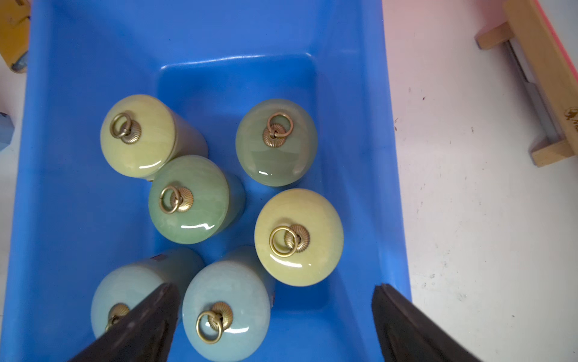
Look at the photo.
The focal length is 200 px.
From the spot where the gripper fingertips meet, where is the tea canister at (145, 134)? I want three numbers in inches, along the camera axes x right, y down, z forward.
-5.3, -3.6, 4.2
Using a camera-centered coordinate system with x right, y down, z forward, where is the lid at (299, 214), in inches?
0.7, 1.1, 7.0
